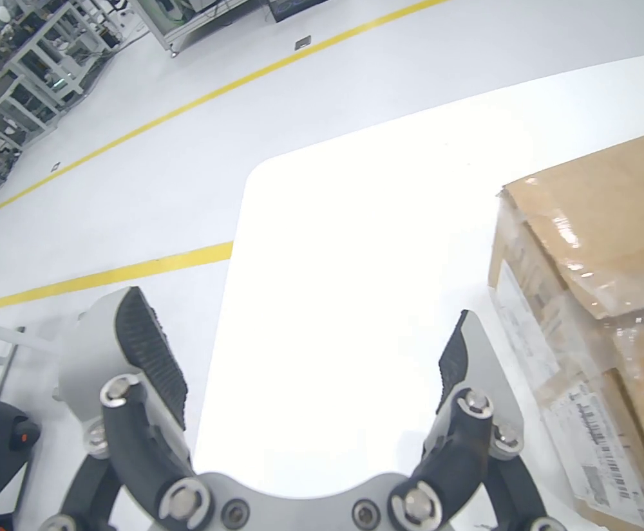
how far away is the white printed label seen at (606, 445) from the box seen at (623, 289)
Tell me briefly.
Estimated: 0.09 meters.
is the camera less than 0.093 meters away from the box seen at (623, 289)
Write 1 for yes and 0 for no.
0
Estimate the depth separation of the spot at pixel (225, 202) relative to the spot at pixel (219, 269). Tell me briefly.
0.22 meters more distance.
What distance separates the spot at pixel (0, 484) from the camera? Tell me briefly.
Its depth is about 1.01 meters.
